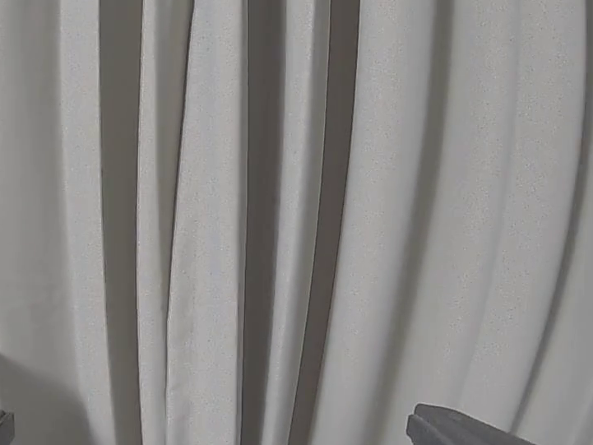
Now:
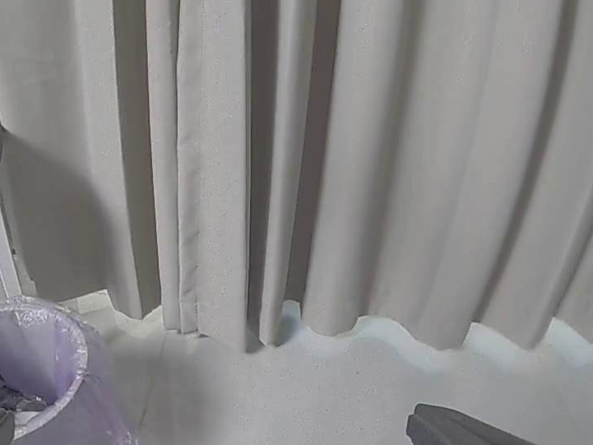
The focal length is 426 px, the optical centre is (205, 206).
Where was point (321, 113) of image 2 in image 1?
[314, 354]
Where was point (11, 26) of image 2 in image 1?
[1, 249]
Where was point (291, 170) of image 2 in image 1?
[281, 421]
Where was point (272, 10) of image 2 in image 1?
[266, 268]
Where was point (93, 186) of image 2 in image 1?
[80, 401]
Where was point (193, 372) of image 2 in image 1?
out of view
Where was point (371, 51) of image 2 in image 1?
[367, 306]
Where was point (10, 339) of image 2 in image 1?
out of view
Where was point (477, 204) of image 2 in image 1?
hidden
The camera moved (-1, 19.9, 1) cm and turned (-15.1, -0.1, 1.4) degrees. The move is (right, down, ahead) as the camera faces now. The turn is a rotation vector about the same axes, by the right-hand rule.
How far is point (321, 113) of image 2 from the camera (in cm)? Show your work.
Same point in image 1: (314, 354)
Lens distortion: too large to triangulate
Depth by eye ≈ 65.9 cm
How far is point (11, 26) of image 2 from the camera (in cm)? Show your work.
Same point in image 1: (1, 249)
Lens distortion: too large to triangulate
Depth by eye ≈ 62.7 cm
